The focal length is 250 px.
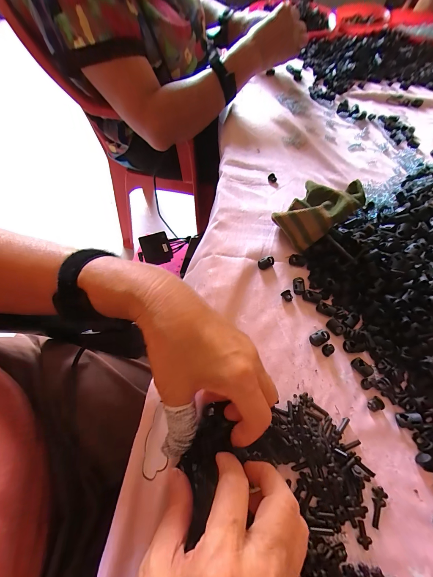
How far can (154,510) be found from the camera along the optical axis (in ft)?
0.658

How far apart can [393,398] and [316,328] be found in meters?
0.098

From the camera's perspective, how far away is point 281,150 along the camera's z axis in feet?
1.445

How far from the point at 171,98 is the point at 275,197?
0.259 m

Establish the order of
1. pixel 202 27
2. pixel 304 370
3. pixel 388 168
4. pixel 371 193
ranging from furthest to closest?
pixel 202 27, pixel 388 168, pixel 371 193, pixel 304 370

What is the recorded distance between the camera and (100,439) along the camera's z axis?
0.905 feet

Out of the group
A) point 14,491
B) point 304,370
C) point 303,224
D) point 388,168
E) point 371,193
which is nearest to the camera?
point 14,491

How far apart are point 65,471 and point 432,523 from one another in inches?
13.12

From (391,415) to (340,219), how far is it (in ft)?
0.722

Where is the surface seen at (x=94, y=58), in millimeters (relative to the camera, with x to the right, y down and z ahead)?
(-198, -373, 400)

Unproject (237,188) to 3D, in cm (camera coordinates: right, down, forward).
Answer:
(3.3, -15.8, 38.9)

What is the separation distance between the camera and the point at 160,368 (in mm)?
171

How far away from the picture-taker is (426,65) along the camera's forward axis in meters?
0.614

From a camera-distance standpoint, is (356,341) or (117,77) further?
(117,77)

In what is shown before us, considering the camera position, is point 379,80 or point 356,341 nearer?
point 356,341

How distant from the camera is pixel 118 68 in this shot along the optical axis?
38.2 cm

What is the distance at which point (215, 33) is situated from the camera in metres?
0.579

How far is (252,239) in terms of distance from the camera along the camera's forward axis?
341 millimetres

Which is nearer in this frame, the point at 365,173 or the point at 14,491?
the point at 14,491

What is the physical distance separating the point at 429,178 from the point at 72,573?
25.79 inches

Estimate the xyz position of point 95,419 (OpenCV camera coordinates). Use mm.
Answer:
(-137, 148, 279)

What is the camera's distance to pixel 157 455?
227 mm

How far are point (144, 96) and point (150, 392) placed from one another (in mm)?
489
